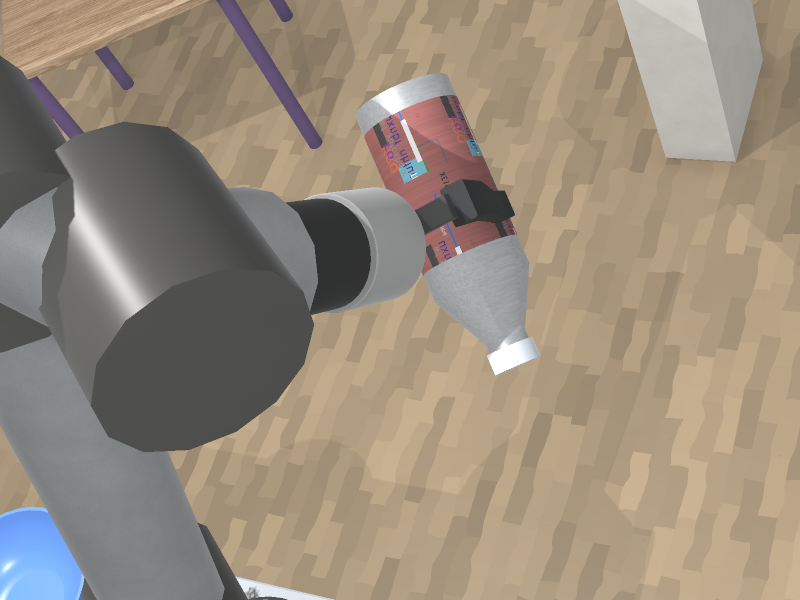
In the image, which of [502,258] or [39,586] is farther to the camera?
[39,586]

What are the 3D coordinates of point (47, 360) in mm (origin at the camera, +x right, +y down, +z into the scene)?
(-176, 30, 690)

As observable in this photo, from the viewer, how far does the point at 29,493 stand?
249.5 centimetres

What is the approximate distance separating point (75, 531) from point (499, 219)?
0.309 metres

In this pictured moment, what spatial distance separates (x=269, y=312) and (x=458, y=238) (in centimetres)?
25.1

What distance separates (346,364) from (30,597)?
1225 mm

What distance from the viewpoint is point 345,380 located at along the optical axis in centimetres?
238.9

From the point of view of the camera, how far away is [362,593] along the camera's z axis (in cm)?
216.1

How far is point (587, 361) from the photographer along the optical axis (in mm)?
2244

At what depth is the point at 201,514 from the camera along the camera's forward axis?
7.688 ft

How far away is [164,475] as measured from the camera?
0.813 metres

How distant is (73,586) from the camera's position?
1202 millimetres

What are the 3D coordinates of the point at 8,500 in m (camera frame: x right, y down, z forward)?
(-0.709, 0.363, 2.503)

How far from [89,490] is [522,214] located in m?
1.740

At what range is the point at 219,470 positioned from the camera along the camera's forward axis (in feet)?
7.805

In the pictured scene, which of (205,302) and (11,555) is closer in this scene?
(205,302)

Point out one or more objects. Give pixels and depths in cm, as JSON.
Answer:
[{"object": "bottle", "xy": [463, 258], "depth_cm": 81.9}]

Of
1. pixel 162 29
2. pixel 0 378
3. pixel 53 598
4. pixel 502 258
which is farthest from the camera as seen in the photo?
pixel 162 29
